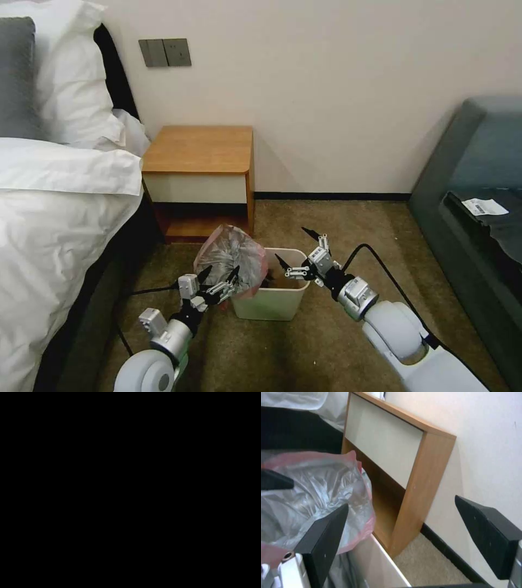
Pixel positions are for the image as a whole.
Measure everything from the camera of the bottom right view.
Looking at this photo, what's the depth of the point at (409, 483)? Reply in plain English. From the look of it, the point at (409, 483) is 0.427m from the camera.
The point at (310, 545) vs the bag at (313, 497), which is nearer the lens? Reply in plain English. Measured from the camera, the closer of the point at (310, 545) and the bag at (313, 497) is the point at (310, 545).
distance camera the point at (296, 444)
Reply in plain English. From the viewpoint of this photo, the point at (296, 444) is 0.553m away.
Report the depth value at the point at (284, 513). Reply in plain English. The distance between the lens and the point at (284, 513) is 0.227m.
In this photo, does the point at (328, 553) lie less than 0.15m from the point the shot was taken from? Yes.
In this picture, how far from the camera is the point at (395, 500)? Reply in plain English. The distance from the camera to the point at (395, 500) comes out to 0.797m.
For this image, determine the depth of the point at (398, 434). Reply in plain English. From the lens, the point at (398, 434) is about 0.422m away.
